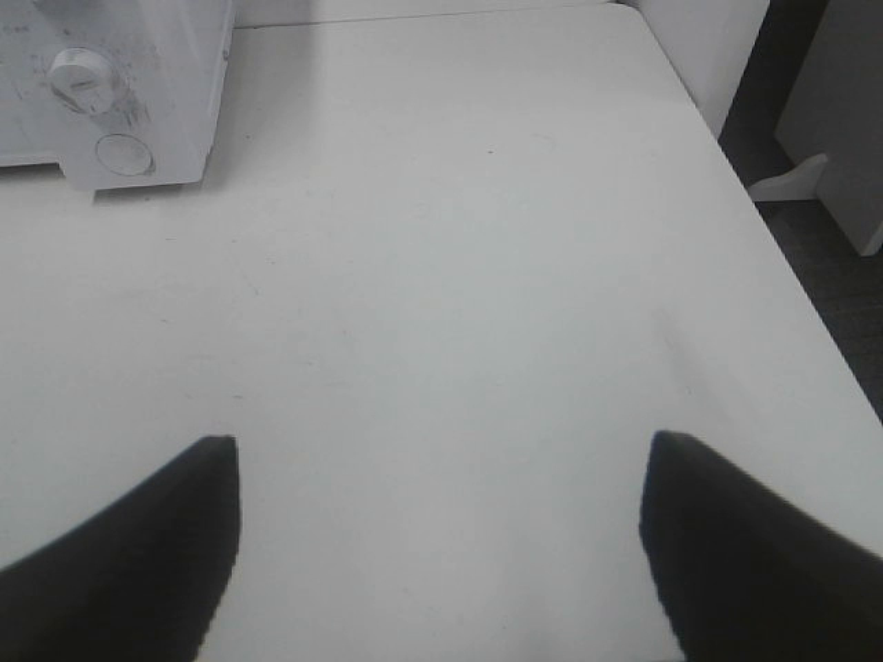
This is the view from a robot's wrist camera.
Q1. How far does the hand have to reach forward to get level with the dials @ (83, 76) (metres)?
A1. Around 0.339 m

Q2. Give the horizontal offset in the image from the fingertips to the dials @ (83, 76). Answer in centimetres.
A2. Left 20.6 cm

